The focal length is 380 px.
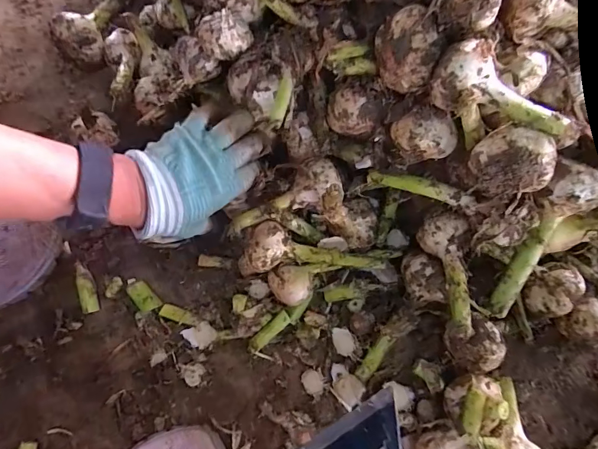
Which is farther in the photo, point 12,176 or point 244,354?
point 244,354

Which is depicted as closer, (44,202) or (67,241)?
(44,202)

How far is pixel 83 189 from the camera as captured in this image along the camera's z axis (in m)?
0.26

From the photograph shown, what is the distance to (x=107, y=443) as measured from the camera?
0.38 m

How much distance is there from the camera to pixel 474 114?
272 millimetres

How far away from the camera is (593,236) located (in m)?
0.37

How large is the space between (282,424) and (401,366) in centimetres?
13.1

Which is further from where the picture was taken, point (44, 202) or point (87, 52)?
point (87, 52)

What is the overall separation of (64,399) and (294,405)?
0.767 ft

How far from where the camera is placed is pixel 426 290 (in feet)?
1.17

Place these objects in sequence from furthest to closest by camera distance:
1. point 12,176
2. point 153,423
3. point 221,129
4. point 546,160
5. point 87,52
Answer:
point 87,52 → point 153,423 → point 221,129 → point 546,160 → point 12,176

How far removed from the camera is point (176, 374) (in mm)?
385

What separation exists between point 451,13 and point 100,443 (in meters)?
0.49

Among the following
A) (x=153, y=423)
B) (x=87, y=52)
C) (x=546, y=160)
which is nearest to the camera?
(x=546, y=160)

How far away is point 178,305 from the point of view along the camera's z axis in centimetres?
39.7

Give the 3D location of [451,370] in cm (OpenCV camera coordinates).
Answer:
(15.1, 14.5, 37.7)

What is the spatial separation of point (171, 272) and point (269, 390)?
160mm

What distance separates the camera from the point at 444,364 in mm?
374

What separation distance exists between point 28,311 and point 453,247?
43.5 centimetres

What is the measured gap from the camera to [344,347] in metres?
0.38

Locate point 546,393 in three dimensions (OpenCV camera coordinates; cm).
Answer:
(24.4, 16.7, 37.4)

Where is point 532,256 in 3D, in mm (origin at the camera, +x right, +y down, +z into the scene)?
(195, 26, 317)

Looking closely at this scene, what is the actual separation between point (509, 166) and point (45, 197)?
31.8 cm
